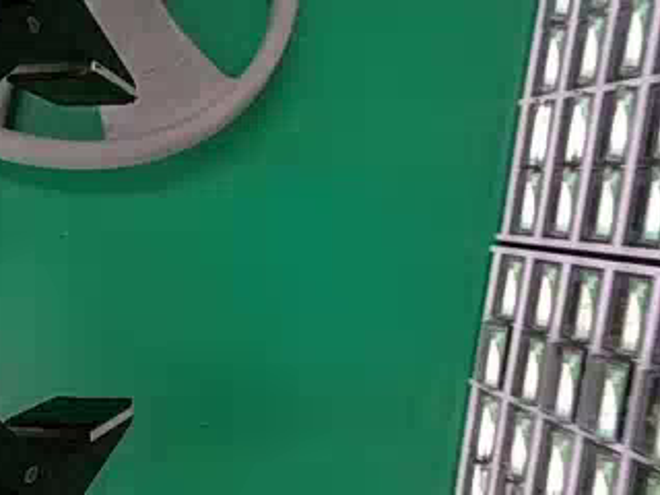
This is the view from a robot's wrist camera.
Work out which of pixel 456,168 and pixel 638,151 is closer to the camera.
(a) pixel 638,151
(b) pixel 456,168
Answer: (a) pixel 638,151
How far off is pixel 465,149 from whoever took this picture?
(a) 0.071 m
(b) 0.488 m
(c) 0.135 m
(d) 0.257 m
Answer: (b) 0.488 m
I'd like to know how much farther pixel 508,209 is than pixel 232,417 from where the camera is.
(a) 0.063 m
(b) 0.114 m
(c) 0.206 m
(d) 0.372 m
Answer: (b) 0.114 m
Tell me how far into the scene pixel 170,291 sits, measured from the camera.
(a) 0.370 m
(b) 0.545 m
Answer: (a) 0.370 m
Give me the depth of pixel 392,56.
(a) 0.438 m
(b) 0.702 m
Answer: (a) 0.438 m
